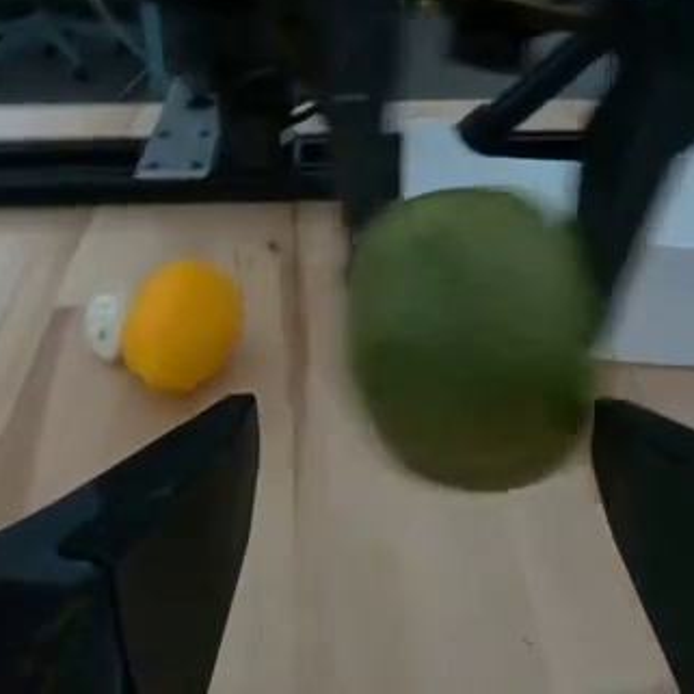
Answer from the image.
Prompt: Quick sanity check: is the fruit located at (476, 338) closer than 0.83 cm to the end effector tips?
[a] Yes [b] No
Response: [b]

